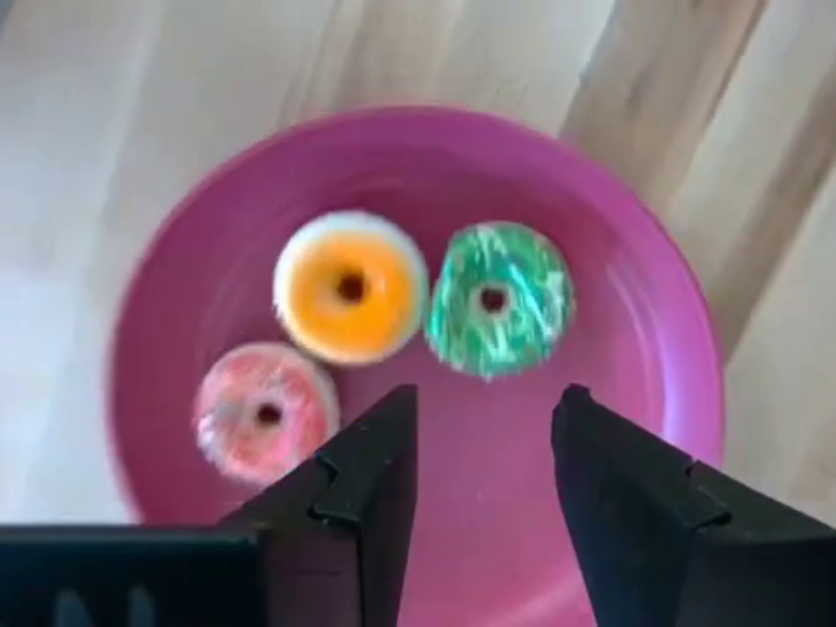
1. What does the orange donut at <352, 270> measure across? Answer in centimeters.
4.9 cm.
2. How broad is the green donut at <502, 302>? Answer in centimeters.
4.3 cm.
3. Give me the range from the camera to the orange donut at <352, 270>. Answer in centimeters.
18.3 cm.
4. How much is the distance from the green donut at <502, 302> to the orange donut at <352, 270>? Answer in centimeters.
4.9 cm.
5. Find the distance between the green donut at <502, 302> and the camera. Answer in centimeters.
18.3 cm.
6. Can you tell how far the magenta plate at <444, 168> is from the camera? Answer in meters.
0.179 m.
